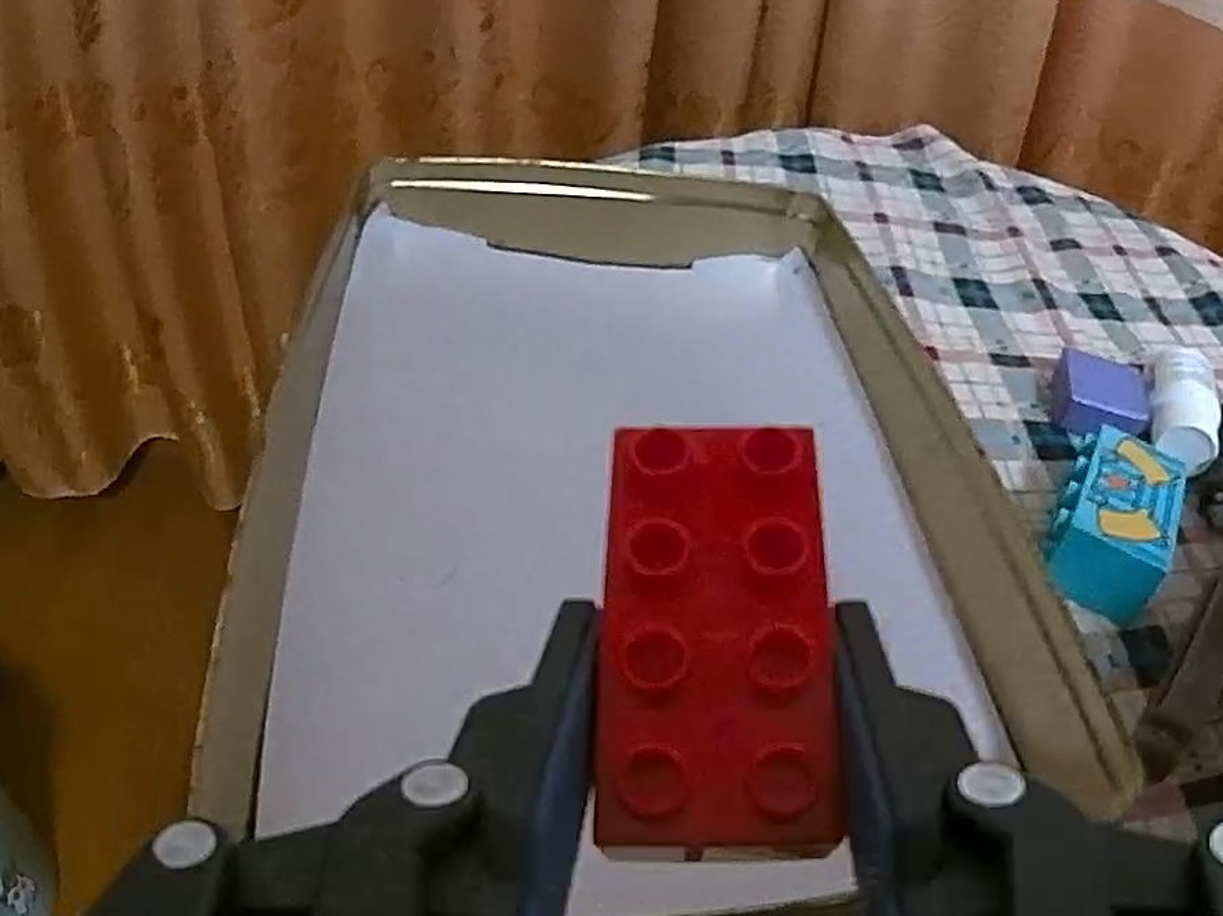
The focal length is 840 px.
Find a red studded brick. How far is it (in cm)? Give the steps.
Location: (717, 645)
Edges: (596, 643), (832, 640)
Apparent size = sqrt((832 - 596)^2 + (643 - 640)^2) = 236 px
Real size ≈ 3.0 cm
Depth = focal length * real size / apparent size = 840 * 3.0 / 236 = 10.7 cm
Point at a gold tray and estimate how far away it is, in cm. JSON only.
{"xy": [922, 422], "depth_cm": 27.4}
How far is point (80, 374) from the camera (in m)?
0.786
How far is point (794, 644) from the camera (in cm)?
10.5
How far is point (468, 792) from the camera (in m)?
0.076
